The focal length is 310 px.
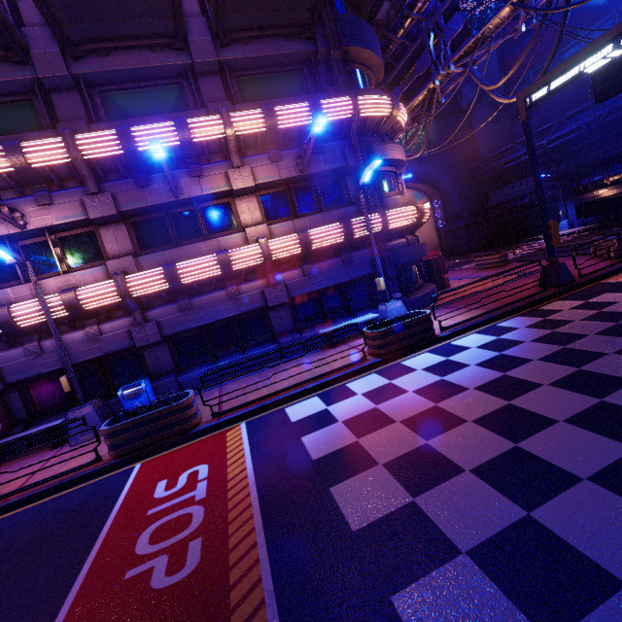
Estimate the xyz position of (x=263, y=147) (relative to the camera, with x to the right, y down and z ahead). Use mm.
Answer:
(-1889, -6561, 12461)

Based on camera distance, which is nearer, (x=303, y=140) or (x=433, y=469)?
(x=433, y=469)

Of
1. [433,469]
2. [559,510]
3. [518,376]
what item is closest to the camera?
[559,510]

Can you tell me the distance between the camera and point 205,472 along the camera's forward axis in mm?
6320

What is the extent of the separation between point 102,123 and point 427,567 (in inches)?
574

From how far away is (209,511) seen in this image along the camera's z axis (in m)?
5.11

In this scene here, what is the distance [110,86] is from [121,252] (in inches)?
235

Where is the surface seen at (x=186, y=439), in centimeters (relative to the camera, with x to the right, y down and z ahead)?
(-322, 332, 801)

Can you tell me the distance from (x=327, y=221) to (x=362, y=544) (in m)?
11.5

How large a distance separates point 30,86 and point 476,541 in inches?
656

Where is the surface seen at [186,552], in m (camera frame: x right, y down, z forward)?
(-1.77, 3.42, 4.40)

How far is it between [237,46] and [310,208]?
21.4 feet

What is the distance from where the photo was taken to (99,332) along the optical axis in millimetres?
10938

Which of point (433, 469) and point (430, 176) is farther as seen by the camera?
point (430, 176)

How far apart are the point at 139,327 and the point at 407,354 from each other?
9.38 m

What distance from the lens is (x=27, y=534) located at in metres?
5.97

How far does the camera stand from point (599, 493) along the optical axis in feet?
11.6

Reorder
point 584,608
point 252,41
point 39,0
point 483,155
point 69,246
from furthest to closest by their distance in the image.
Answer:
point 483,155
point 252,41
point 69,246
point 39,0
point 584,608

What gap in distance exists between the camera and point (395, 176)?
1644cm

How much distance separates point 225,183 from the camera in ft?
39.3

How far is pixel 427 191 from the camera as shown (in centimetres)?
4422

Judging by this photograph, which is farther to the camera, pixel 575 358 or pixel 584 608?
pixel 575 358

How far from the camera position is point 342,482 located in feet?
16.1
